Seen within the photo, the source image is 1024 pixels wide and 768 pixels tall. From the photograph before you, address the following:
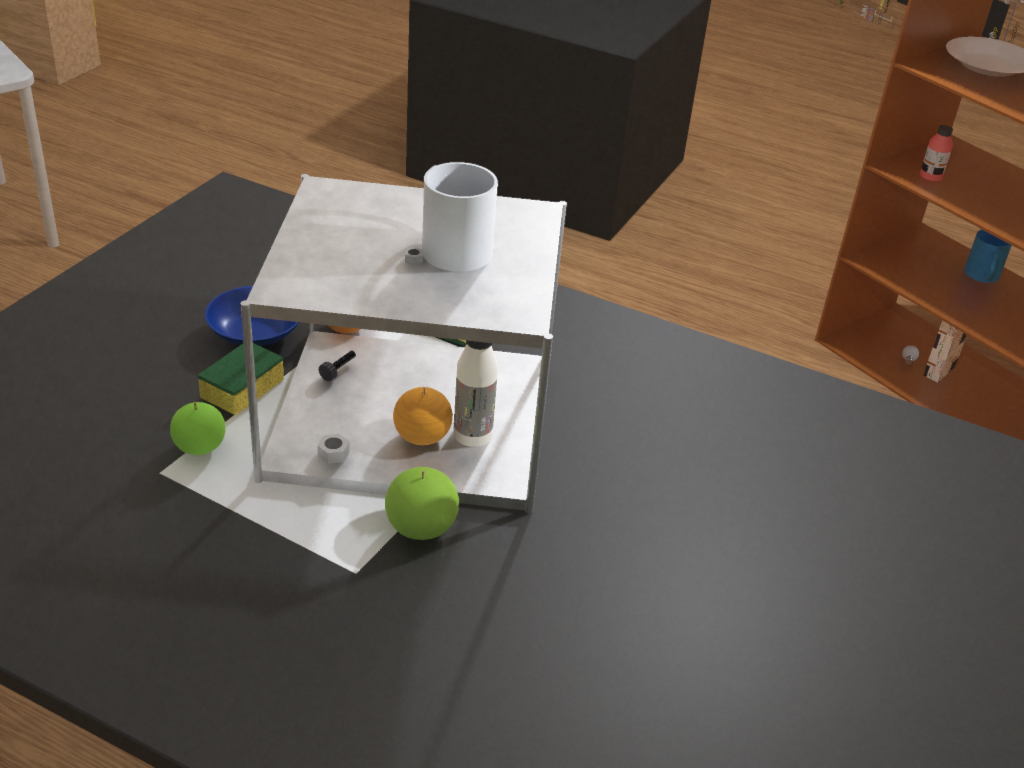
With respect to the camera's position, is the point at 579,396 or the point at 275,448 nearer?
the point at 275,448

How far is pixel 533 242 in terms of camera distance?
54.44 inches

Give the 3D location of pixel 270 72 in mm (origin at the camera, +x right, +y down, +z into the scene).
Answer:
(-799, -1031, 4021)

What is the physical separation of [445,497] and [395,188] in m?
0.39

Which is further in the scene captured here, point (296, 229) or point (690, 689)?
point (296, 229)

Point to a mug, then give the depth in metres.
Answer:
(458, 218), 1.282 metres

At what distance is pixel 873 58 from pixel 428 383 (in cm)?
350.4

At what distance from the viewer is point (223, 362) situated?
1.51 m

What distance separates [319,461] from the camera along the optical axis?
140.7cm

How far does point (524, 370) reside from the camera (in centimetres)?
157.3

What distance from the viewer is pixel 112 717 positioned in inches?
44.56

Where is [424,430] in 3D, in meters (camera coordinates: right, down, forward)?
(-0.101, 0.054, 1.403)

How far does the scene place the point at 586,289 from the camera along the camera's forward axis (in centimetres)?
312.3

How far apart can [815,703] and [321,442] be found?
0.61 meters

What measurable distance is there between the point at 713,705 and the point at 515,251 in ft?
1.74

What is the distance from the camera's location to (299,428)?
4.757ft

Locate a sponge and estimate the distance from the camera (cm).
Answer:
(232, 380), 148.0 cm

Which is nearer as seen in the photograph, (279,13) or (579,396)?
(579,396)

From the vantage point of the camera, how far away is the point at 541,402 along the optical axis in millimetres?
1287
